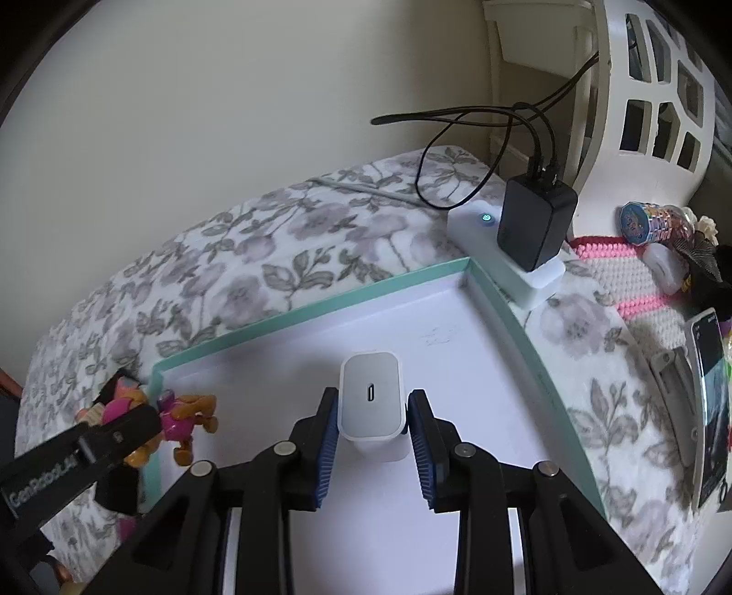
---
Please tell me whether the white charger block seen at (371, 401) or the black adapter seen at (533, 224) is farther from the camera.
The black adapter, by depth.
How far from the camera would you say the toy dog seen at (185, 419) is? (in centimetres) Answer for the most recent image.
Roughly 13.1 cm from the viewpoint.
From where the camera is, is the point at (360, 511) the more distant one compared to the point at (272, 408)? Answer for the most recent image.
No.
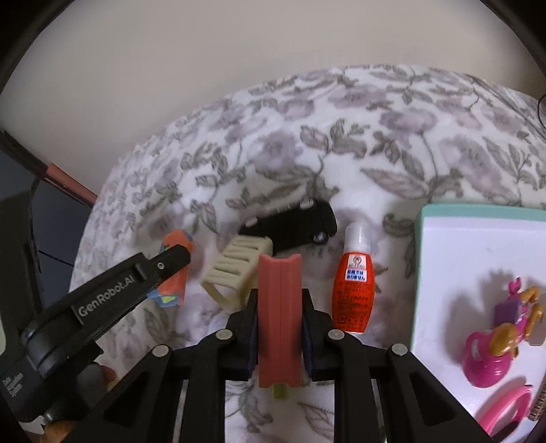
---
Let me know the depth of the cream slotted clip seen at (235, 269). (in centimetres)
Looks like 12.6 cm.
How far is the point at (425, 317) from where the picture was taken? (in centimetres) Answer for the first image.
That's 21.5 cm.
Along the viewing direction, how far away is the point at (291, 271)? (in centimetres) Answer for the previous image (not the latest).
It's roughly 27.1 cm from the lens.
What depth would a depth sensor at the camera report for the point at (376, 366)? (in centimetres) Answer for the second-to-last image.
12.2 cm or so.
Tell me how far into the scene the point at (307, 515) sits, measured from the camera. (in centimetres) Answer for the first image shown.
I'd estimate 14.7 cm.
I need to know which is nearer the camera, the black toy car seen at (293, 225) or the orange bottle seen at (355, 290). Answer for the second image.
The orange bottle is closest.
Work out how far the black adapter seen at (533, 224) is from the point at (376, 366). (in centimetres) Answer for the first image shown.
Looks like 14.2 cm.
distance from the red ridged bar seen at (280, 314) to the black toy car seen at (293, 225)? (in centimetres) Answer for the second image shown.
About 7.1 cm apart.
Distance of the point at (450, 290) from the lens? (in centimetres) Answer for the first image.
22.4 cm.
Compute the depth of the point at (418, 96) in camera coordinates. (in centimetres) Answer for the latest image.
Estimated at 16.8 cm.
